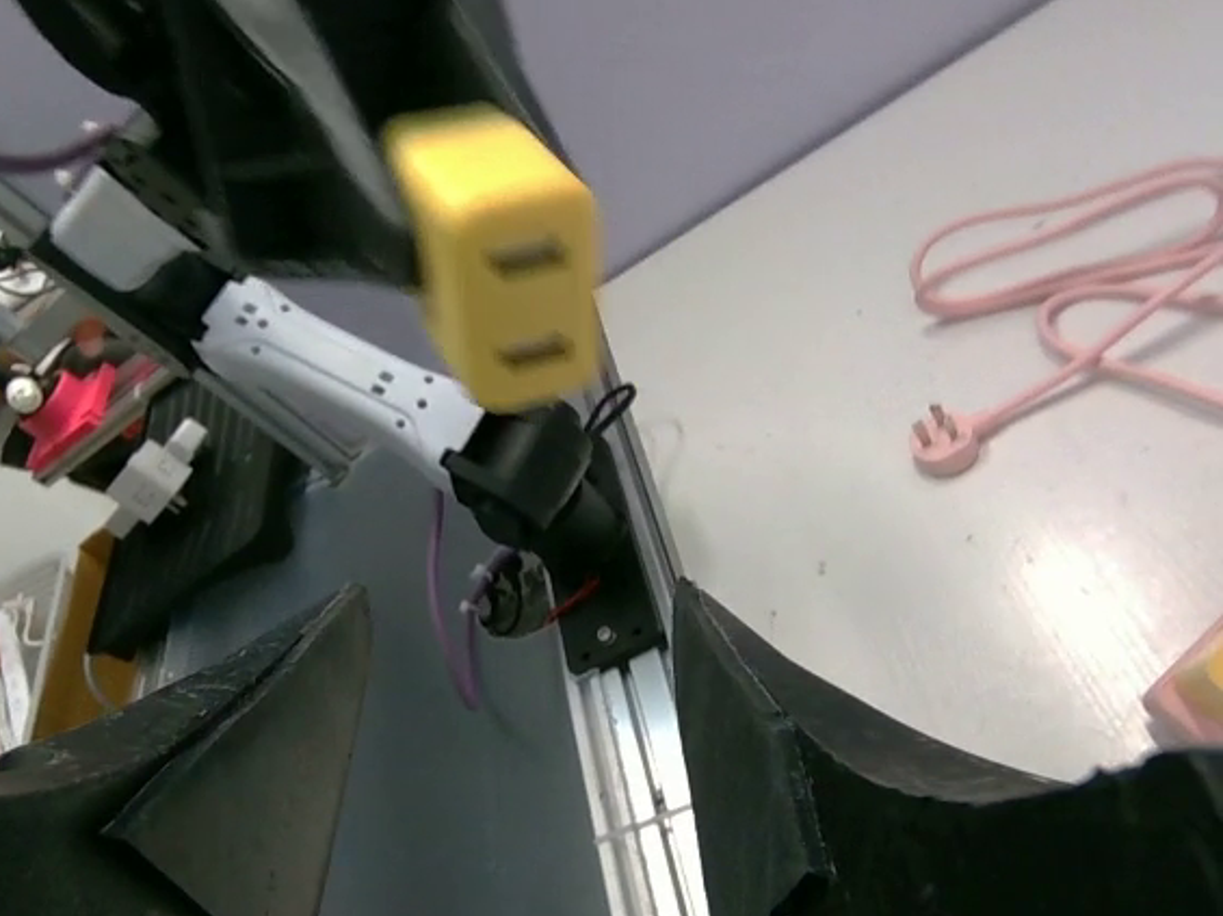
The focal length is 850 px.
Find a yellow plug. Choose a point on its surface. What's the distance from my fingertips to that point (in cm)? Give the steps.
Where the fingertips would meet: pixel (517, 604), depth ≈ 14.9 cm
Yellow plug: pixel (503, 215), depth ≈ 13.6 cm
Ahead = object depth − fingertip depth = 13.6 − 14.9 = -1.3 cm
Right of the fingertips ≈ -0.2 cm
Down from the fingertips ≈ -6.3 cm
Distance = √(ahead² + right² + down²) = √((-1.3)² + (-0.2)² + (-6.3)²) = 6.4 cm
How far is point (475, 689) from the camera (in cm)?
62.4
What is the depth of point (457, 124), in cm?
15.9
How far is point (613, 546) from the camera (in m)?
0.595
